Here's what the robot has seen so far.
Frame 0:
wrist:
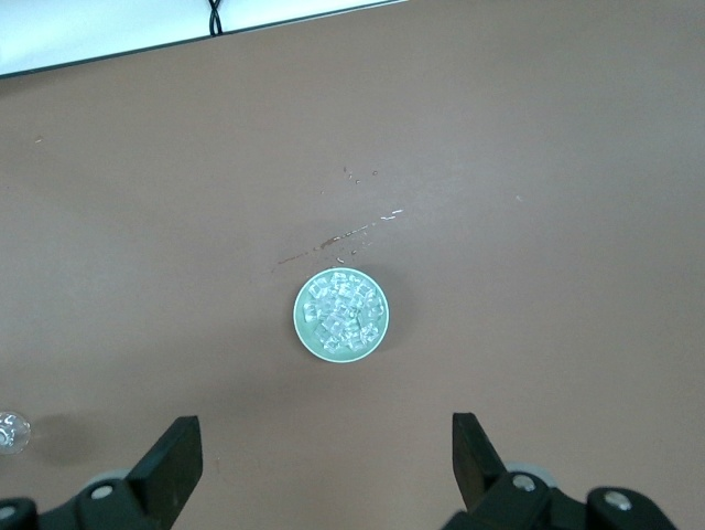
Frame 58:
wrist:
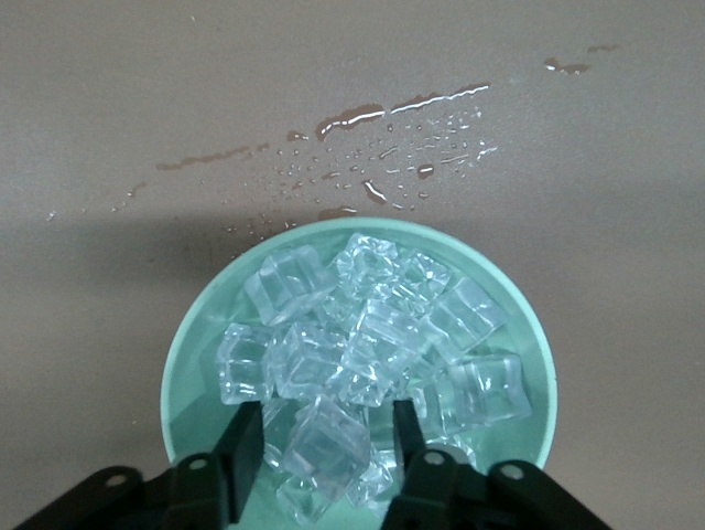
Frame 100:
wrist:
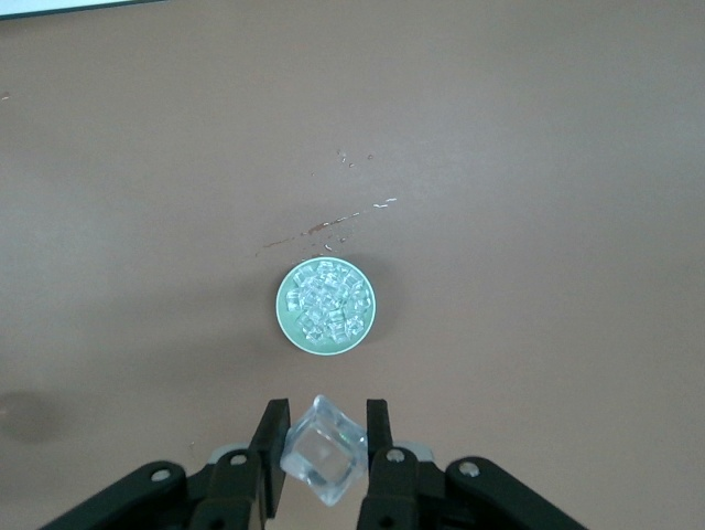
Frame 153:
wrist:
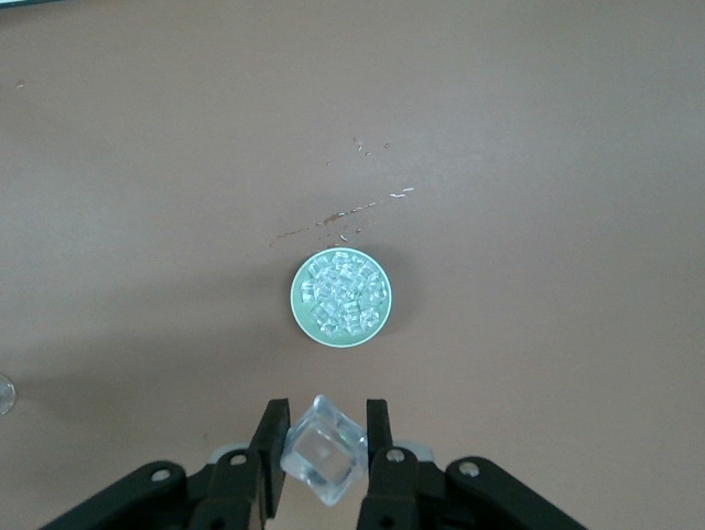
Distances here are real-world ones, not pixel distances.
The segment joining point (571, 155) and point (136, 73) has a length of 609 mm.
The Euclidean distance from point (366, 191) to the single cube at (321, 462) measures 481 mm.
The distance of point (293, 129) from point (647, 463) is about 722 mm.
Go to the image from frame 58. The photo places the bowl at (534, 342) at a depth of 142 mm.
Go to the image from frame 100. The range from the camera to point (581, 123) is 601 mm.
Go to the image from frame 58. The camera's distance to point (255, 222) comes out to 183 mm.
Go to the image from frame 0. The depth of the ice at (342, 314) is 617 mm.
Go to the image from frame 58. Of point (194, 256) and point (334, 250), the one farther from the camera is point (194, 256).
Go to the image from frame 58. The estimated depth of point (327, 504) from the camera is 164 mm.
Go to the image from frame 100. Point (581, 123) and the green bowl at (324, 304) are 446 mm apart.
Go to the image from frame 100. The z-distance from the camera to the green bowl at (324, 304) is 591 mm.
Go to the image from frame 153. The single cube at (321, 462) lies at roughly 147 mm from the camera.
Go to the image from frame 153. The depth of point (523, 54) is 569 mm.
